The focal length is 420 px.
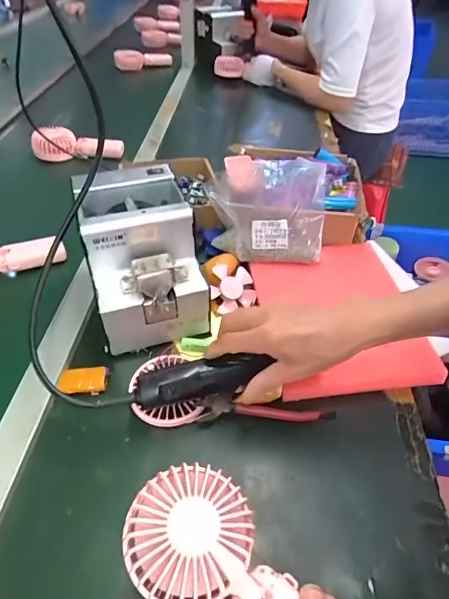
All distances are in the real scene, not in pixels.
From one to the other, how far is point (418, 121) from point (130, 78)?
1368mm

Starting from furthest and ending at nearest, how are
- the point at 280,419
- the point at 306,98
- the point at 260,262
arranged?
the point at 306,98 → the point at 260,262 → the point at 280,419

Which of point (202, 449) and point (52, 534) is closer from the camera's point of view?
point (52, 534)

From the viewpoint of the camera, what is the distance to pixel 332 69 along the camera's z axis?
3.251 ft

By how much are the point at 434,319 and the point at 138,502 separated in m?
0.302

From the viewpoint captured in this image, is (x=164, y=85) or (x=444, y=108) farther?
(x=444, y=108)

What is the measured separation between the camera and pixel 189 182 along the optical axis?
0.739m

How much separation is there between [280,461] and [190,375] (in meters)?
0.124

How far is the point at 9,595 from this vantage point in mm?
325

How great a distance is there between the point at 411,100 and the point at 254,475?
1968 millimetres

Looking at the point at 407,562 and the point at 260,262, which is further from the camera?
the point at 260,262

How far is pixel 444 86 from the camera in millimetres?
1910

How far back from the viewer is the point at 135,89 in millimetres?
1324

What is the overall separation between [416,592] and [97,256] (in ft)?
1.418

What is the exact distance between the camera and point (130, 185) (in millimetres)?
506

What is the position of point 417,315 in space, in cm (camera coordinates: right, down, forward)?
(18.0, 1.5, 38.4)

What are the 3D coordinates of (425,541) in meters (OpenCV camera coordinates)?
(0.176, 0.212, 0.356)

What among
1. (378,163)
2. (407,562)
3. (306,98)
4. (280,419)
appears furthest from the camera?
(378,163)

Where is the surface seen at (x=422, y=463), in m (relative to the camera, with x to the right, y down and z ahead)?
(0.200, 0.165, 0.412)

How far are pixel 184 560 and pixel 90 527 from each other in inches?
5.97

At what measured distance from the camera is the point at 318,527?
1.218 feet

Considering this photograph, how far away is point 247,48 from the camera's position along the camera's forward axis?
1.187 meters

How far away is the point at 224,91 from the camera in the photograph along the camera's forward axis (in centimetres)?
123.0
